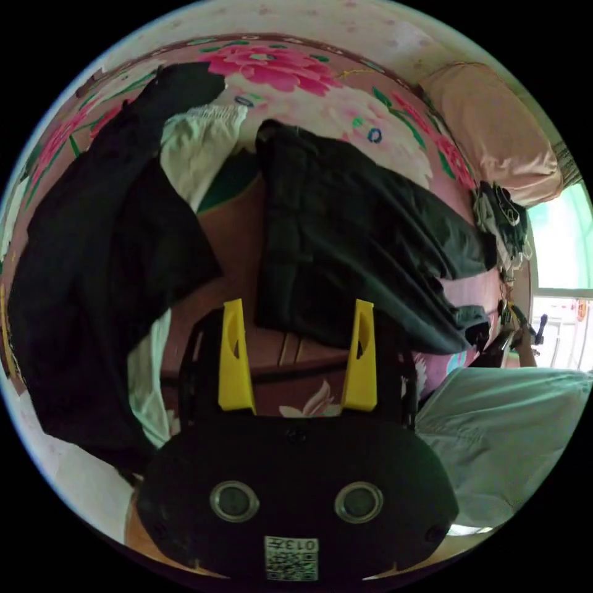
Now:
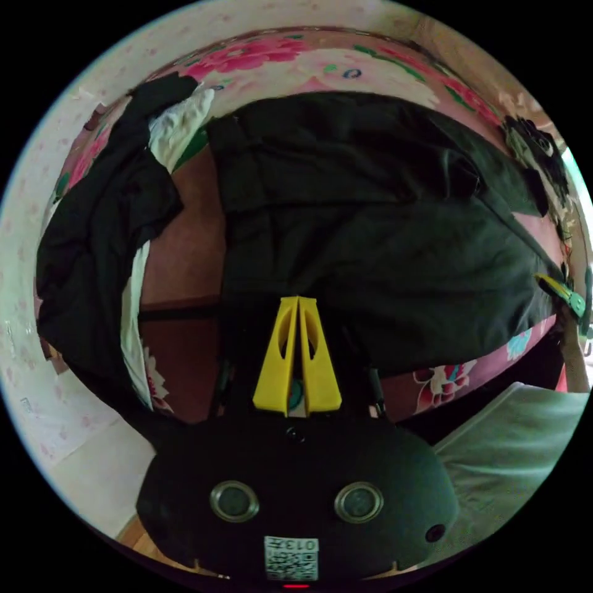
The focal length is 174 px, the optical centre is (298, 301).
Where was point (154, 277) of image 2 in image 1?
[183, 346]
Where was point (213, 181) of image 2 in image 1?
[258, 249]
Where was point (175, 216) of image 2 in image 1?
[210, 280]
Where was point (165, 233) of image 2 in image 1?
[196, 298]
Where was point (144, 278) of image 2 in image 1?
[166, 346]
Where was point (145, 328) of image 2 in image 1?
[170, 397]
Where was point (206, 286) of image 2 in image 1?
[255, 360]
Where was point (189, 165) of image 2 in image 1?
[223, 212]
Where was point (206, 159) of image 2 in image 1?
[245, 211]
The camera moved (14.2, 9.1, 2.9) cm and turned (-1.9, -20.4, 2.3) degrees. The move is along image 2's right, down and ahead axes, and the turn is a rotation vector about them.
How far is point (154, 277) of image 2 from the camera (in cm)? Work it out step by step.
Same point in image 1: (183, 346)
Lens distortion: too large to triangulate
Estimated depth ~ 20.2 cm
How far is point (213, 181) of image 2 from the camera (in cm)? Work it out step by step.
Same point in image 1: (258, 249)
Lens distortion: too large to triangulate
Estimated depth ~ 19.1 cm
